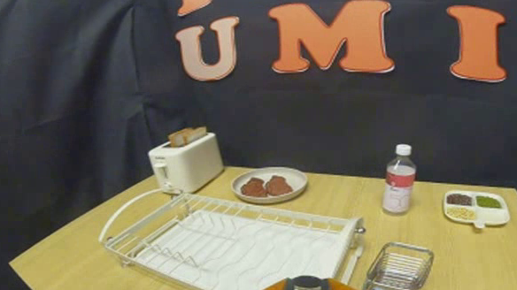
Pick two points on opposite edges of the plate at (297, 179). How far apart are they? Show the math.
Real span ≈ 20.2 cm
Edges: (231, 185), (305, 185)
Span in the image = 305 − 231 = 74 px
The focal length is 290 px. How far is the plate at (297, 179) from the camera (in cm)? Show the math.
Distance = focal length × real span ÷ span in the image = 290 × 20.2 ÷ 74 = 79.2 cm
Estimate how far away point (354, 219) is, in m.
0.463
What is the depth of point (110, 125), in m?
0.966
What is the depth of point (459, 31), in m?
0.543
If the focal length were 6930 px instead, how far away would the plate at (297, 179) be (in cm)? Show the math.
Distance = focal length × real span ÷ span in the image = 6930 × 20.2 ÷ 74 = 1891.7 cm
